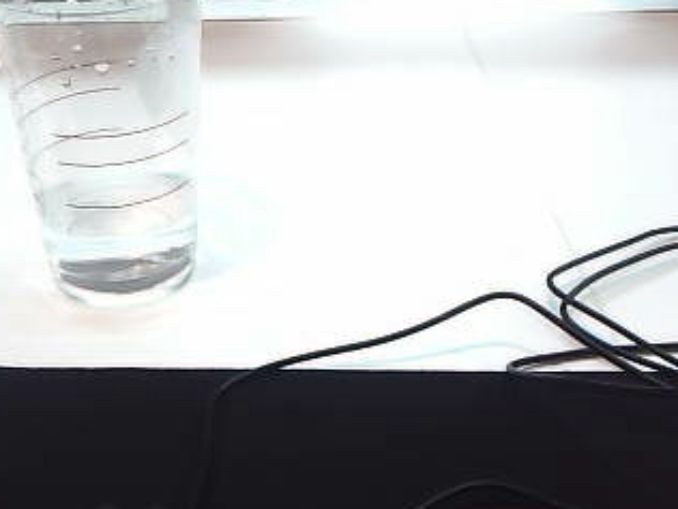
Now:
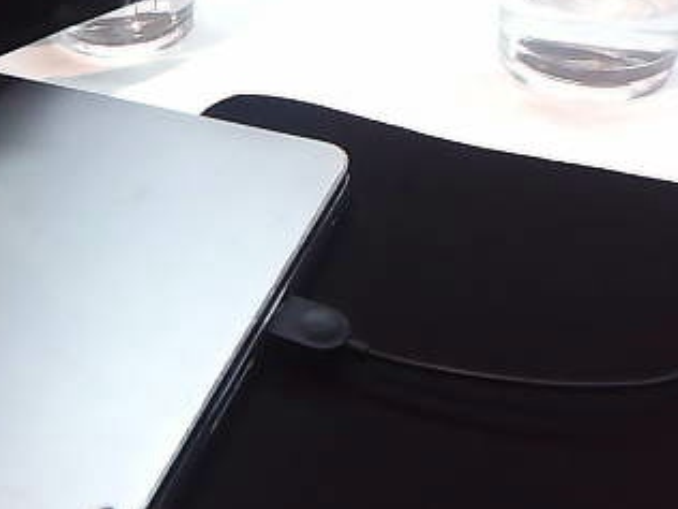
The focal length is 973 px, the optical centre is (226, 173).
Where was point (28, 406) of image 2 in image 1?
out of view
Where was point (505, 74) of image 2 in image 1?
[60, 294]
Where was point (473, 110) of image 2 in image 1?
[28, 333]
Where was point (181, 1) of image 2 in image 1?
out of view
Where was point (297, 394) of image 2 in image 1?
out of view
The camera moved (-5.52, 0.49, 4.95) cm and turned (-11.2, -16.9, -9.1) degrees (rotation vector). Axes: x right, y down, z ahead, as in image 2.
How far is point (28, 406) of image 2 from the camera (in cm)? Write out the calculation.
In image 1: out of view, so can't triangulate
Estimated depth ≈ 23.0 cm
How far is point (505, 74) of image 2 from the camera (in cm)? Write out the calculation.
In image 1: (60, 294)
Lens distortion: small
Without the rotation = (60, 294) rotated by (11.2, 16.9, 9.1) degrees = (347, 98)
Disparity in x = 347 - 505 = -158 px
Pixels from centre = 347 - 226 = 121 px
Depth = (focal length × move right - pixels from centre × move ahead) / disparity = (973 × (-5.52) - 121 × 4.95) / (-158) = (-5370.96 - 598.95) / (-158) = -5969.91 / (-158) = 37.8 cm
